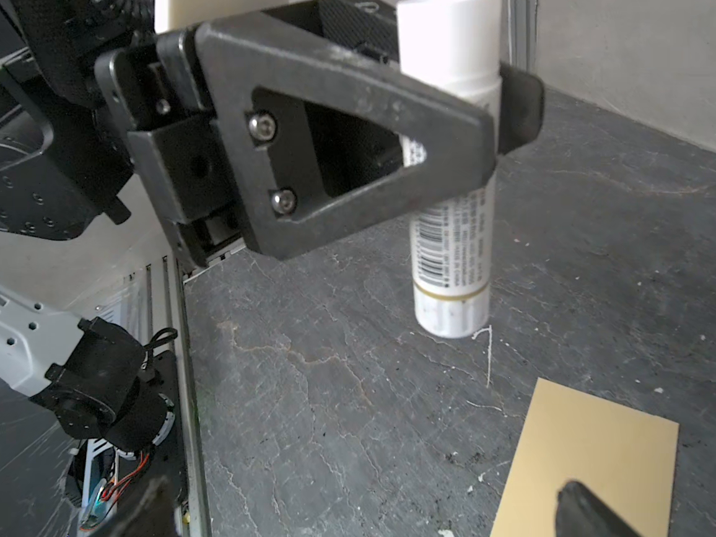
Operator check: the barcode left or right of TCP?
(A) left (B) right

B

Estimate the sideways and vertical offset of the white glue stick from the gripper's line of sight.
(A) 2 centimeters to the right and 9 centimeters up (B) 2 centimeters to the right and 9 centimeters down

A

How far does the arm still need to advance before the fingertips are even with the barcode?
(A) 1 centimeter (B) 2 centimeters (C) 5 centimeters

C

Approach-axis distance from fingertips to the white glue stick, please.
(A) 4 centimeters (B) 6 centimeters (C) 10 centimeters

A

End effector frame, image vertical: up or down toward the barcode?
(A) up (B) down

A

